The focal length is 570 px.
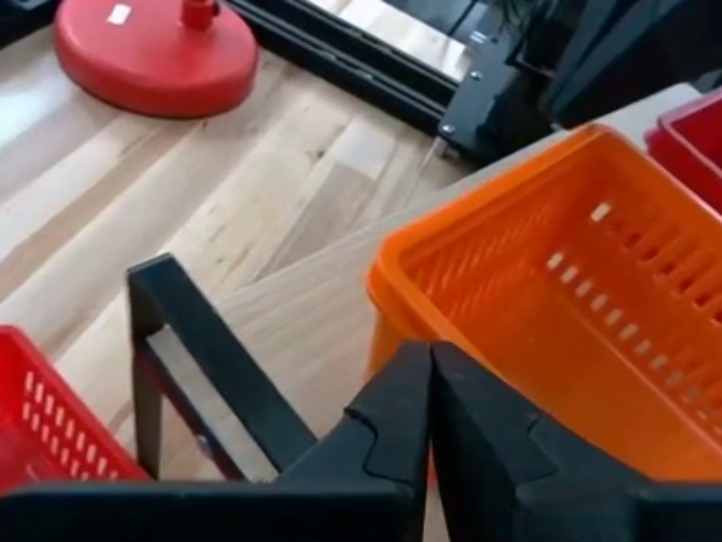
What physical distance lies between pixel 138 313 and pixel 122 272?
20.5cm

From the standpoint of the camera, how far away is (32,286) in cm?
32.0

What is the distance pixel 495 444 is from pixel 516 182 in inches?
4.61

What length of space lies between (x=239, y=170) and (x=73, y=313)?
6.16 inches

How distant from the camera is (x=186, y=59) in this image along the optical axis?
433 millimetres

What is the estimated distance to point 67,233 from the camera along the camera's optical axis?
346 millimetres

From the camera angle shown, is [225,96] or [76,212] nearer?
[76,212]

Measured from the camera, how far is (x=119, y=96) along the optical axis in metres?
0.413

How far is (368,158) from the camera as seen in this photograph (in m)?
0.470

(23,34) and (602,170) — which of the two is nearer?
(602,170)

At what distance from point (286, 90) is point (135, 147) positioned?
147 mm

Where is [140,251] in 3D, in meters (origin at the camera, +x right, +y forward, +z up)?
(-0.134, 0.354, 0.012)

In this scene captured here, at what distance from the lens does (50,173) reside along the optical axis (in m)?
0.367

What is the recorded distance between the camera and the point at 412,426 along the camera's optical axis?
7.0cm

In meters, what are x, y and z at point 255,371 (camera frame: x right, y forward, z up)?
(-0.024, 0.130, -0.023)

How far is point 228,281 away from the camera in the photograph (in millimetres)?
358

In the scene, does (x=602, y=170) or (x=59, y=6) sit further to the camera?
(x=59, y=6)
